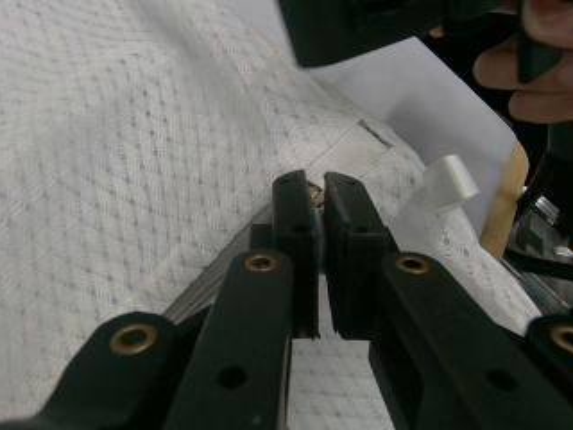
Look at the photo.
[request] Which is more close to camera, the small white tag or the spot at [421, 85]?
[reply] small white tag
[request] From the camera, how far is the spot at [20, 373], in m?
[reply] 0.112
